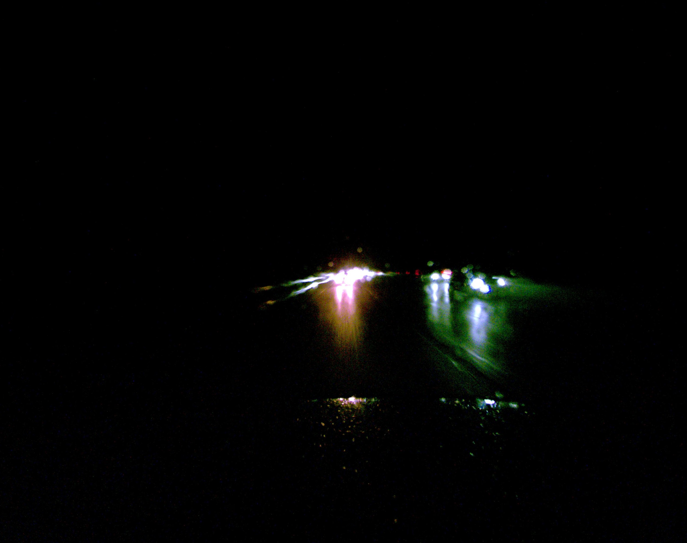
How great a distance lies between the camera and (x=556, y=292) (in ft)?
47.7

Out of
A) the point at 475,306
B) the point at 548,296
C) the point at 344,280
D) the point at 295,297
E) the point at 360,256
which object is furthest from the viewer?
the point at 344,280

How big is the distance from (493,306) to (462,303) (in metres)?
1.41

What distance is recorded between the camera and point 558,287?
16.4 meters

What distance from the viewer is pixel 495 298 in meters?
12.7

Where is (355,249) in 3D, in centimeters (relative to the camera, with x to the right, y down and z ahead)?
(16, -35, 347)

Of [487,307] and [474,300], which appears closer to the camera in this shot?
[487,307]

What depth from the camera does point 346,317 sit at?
8.82 metres

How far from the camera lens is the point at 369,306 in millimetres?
11352

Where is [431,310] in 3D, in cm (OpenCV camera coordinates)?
(354, 145, 981)

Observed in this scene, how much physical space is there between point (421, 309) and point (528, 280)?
14.8 m

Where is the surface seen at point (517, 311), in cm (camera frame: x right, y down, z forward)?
(634, 137, 886)

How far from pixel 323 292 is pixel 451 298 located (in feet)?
34.0

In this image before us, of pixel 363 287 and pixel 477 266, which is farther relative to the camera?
pixel 363 287

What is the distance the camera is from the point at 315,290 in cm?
2265

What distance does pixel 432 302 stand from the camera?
478 inches

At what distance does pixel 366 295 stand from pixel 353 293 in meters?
1.79

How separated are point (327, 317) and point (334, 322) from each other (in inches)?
39.2

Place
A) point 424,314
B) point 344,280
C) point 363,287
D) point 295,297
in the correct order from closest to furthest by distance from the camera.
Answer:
point 424,314
point 295,297
point 363,287
point 344,280

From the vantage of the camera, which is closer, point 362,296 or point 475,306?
point 475,306

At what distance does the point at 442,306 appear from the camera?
35.0ft

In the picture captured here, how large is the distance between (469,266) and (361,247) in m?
1.33

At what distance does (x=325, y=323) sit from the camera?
7893 millimetres
